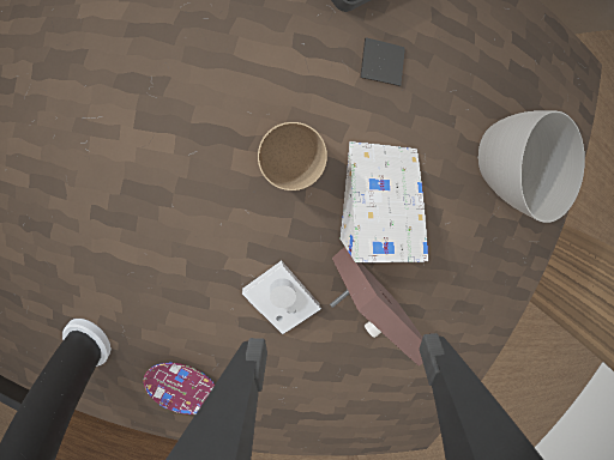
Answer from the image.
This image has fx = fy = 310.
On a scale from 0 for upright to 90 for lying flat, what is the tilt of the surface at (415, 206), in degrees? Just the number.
60
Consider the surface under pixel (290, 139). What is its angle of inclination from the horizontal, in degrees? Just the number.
0
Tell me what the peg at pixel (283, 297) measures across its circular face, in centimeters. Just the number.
3.4
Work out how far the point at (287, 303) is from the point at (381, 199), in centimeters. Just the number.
18.0
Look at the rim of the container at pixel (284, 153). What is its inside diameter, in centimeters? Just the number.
6.8
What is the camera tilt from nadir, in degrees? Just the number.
21
